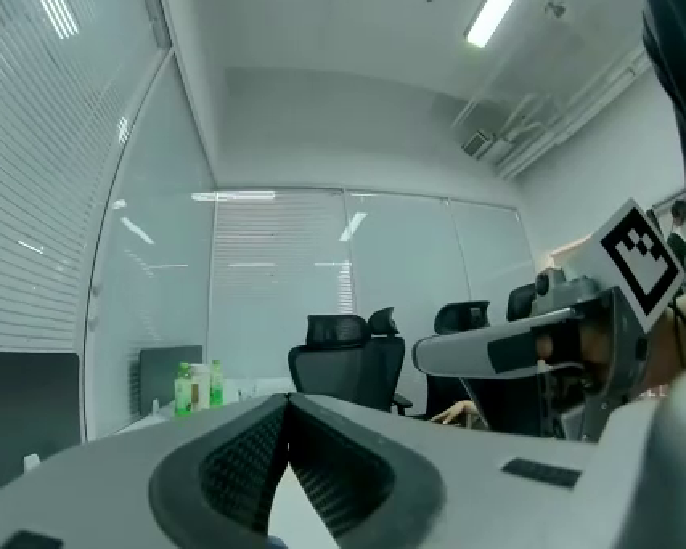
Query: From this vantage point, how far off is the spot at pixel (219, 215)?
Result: About 6.1 feet.
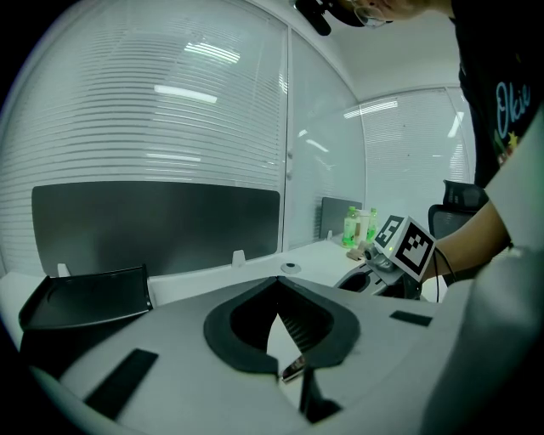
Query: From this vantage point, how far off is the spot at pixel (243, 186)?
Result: About 1.4 feet.
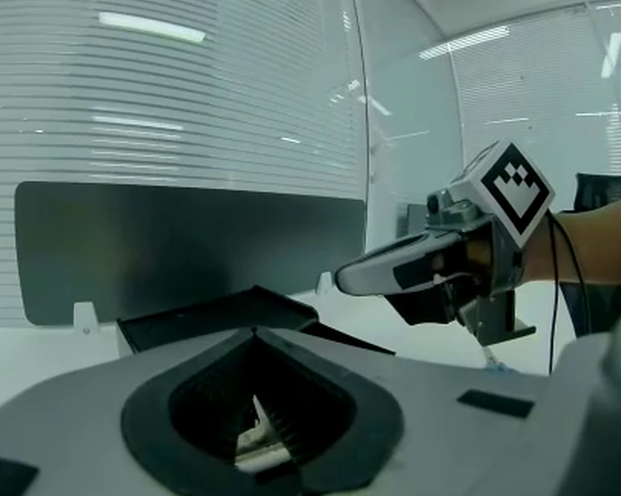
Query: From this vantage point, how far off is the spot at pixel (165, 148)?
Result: About 1.1 feet.
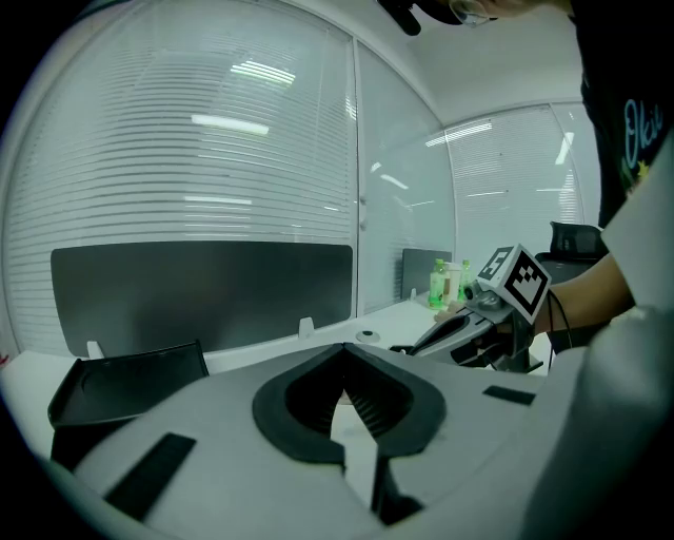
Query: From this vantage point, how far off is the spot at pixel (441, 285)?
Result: About 2.0 feet.
